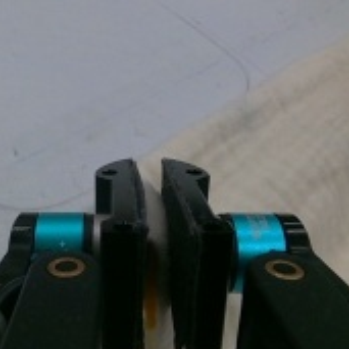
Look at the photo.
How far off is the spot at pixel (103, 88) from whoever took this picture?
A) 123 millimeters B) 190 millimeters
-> B) 190 millimeters
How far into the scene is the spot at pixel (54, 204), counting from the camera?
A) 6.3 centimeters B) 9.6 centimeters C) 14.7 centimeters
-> C) 14.7 centimeters
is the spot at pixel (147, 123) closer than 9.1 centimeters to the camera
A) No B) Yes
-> A) No
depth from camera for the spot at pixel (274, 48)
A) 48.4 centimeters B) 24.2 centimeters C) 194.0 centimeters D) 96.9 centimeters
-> B) 24.2 centimeters
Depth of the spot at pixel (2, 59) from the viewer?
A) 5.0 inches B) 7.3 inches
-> B) 7.3 inches
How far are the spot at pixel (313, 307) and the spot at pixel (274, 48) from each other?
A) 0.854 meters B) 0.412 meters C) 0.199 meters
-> C) 0.199 meters
